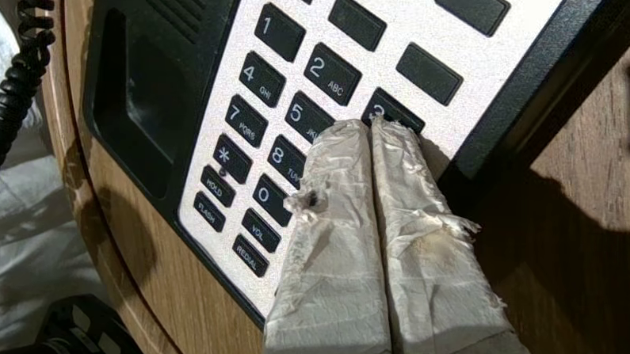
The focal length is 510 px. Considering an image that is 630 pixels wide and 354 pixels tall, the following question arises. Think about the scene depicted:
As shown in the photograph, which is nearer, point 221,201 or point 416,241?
point 416,241

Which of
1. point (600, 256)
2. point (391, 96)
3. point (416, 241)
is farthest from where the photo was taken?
point (600, 256)

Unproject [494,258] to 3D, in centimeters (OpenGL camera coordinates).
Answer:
(5.5, -2.5, -15.6)

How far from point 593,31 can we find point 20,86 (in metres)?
0.237

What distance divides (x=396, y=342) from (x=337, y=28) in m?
0.077

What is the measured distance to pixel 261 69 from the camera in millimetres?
141

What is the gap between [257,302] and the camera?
0.572 ft

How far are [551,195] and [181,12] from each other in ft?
0.400

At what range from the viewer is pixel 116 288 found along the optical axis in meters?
0.280

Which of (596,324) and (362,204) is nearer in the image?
(362,204)

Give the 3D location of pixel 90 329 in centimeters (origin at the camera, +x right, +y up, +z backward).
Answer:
(-22.1, -15.0, -50.7)

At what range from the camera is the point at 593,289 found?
0.141 meters

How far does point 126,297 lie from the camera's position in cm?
27.8

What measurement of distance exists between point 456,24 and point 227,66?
2.91 inches

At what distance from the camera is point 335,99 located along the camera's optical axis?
4.99 inches

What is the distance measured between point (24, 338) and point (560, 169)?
54.6cm

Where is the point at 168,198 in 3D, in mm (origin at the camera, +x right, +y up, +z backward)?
(-56, -8, -195)

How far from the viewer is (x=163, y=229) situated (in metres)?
0.257

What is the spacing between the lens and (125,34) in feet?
0.642

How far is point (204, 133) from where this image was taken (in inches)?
6.66

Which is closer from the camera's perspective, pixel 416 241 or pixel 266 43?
pixel 416 241

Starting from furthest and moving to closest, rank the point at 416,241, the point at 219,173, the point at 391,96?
1. the point at 219,173
2. the point at 391,96
3. the point at 416,241

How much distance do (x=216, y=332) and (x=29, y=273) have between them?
35.0cm
